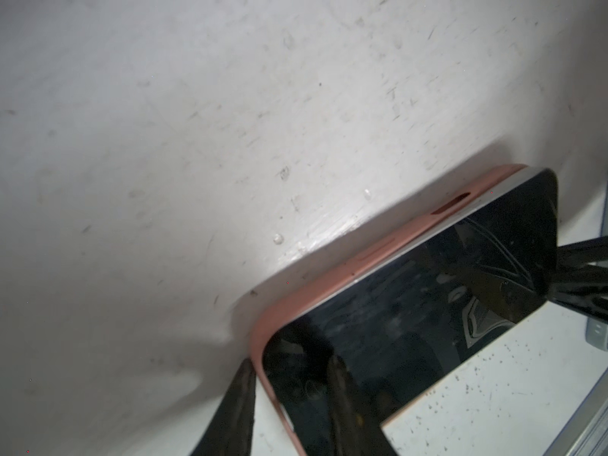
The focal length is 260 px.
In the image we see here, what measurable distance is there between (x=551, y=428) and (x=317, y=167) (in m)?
0.28

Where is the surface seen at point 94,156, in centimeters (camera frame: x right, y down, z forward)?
(-5.0, -1.6, 5.8)

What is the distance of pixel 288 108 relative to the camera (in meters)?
0.07

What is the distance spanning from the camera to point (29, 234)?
57 mm

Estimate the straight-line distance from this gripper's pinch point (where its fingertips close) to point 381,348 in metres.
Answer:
0.04

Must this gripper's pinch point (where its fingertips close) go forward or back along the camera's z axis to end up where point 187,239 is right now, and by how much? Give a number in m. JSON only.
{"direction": "back", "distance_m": 0.023}

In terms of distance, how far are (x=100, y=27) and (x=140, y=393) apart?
93mm

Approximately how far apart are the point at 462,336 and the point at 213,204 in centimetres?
12.0

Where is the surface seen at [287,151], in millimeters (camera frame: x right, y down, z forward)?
(-5, -22, 76)

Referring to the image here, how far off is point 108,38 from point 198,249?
2.01 inches

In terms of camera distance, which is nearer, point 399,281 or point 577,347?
point 399,281

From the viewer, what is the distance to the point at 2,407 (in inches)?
2.49

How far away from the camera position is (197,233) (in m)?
0.07

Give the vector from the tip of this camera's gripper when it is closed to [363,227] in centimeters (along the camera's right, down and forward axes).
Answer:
(2.8, -4.9, 0.0)

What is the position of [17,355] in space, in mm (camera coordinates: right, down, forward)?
(-73, 30, 62)

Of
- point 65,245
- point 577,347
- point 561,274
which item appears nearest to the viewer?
point 65,245

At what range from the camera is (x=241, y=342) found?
0.09 m

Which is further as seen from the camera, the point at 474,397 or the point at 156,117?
the point at 474,397

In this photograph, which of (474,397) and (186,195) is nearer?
(186,195)

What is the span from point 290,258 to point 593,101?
172 millimetres

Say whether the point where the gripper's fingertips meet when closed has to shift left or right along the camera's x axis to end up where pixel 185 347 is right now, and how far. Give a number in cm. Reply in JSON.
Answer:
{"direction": "left", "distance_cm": 3.2}

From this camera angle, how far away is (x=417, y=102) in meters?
0.09

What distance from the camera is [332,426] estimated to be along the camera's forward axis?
0.09 meters

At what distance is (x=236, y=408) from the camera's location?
69mm

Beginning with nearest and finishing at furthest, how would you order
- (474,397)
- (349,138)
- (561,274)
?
1. (349,138)
2. (561,274)
3. (474,397)

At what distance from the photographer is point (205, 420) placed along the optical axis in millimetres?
89

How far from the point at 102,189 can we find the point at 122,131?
1.4cm
